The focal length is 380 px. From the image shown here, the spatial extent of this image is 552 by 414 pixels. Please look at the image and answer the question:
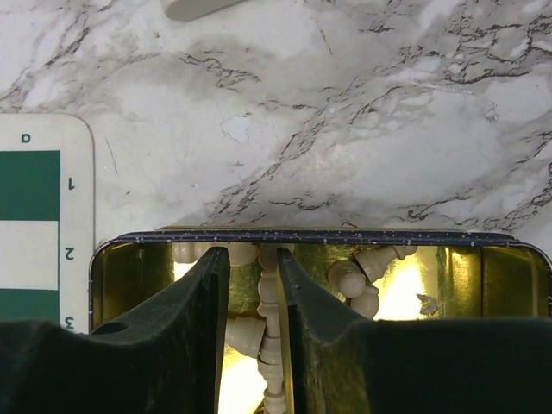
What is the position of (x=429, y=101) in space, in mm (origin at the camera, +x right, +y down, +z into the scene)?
(76, -52, 187)

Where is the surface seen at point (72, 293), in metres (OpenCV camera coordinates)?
(-0.109, 0.046, 0.195)

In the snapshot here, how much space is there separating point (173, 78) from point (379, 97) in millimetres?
105

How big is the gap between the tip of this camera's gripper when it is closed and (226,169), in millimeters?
60

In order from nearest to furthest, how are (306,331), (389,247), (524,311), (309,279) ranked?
(306,331) → (309,279) → (524,311) → (389,247)

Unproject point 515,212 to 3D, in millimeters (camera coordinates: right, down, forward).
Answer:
(117, 3, 185)

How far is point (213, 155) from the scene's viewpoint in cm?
19.2

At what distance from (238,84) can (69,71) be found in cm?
9.1

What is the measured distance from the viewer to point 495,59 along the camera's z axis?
18.5cm

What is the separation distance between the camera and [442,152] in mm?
187

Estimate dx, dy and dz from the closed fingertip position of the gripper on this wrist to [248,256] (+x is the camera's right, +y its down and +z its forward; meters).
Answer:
(-0.003, 0.003, 0.025)

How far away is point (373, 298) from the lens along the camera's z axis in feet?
0.558

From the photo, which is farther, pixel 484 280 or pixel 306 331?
pixel 484 280

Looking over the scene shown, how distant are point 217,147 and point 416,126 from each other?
0.327ft

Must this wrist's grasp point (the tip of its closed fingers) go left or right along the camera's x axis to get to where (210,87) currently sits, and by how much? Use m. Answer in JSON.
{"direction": "left", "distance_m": 0.024}

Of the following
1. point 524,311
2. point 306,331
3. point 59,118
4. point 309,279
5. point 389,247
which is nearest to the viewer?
point 306,331

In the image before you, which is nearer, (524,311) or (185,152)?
(524,311)

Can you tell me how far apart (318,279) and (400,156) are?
0.239 feet

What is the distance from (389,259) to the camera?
0.570 ft

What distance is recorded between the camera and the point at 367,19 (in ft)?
0.615

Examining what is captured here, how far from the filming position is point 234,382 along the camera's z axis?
189mm

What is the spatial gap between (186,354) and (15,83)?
20.0cm

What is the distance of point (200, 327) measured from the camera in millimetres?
86

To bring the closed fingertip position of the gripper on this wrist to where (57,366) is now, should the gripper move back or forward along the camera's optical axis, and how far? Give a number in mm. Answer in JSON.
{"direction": "back", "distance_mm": 115}

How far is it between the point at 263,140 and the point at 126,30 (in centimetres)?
9.3

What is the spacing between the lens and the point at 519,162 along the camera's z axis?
0.607 ft
